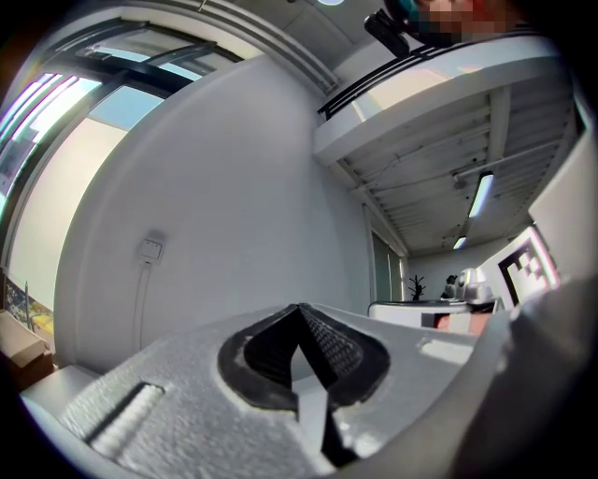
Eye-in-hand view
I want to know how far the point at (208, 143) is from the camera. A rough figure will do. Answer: 0.58 m.
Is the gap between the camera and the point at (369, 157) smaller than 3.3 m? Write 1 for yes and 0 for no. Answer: 1
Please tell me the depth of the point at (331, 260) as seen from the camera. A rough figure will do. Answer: 1.07 m.
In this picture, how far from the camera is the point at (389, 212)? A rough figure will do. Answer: 2.43 m.
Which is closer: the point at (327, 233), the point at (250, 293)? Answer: The point at (250, 293).
